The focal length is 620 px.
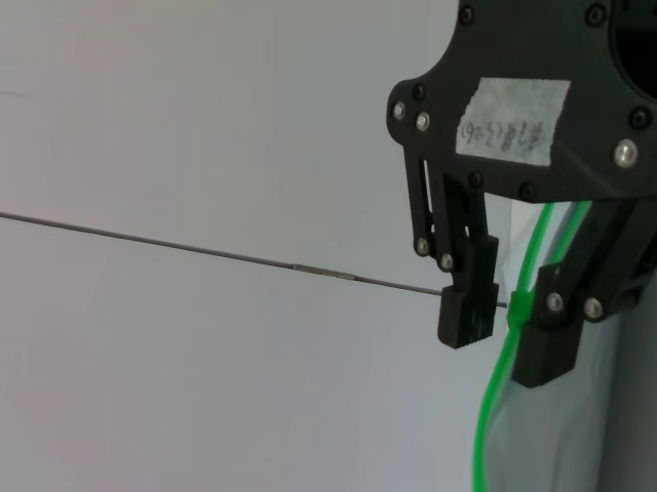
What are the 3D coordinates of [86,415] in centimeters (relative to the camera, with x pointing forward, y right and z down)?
(41.1, -15.3, 10.9)

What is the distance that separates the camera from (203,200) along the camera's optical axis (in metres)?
0.437

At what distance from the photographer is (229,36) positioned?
0.437 metres

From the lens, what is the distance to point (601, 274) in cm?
14.1

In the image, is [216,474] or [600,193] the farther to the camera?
[216,474]

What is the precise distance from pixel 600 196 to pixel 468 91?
38mm

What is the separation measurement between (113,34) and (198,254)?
0.159 metres

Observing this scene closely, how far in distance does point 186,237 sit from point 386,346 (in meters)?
0.166

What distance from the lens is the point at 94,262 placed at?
1.392 ft

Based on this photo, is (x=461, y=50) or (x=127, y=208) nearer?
(x=461, y=50)

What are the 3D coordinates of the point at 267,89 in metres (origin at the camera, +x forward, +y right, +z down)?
(0.441, -0.038, -0.112)

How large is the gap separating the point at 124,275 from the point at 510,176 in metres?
0.339

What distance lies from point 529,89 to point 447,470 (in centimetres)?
38.1

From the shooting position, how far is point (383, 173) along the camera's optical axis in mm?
461

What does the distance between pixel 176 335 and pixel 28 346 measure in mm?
93

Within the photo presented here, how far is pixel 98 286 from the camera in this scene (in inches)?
16.69

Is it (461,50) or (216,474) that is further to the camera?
(216,474)

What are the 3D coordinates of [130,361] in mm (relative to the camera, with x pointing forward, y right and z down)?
(424, -128, 76)

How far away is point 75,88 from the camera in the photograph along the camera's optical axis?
42.2 centimetres

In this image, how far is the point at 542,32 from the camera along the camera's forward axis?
124mm

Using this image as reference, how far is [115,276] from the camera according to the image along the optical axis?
16.77 inches
